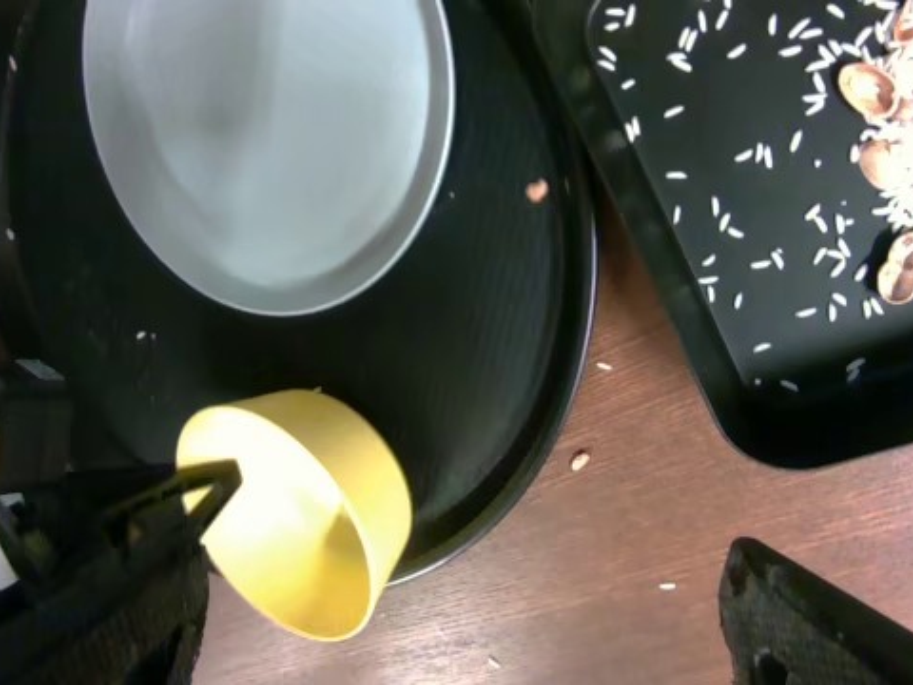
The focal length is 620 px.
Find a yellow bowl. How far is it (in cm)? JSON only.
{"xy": [307, 533], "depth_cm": 33.7}
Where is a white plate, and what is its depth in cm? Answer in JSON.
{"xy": [269, 103], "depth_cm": 28.2}
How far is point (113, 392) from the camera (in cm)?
37.2
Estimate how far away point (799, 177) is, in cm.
21.4
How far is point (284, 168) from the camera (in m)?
0.288
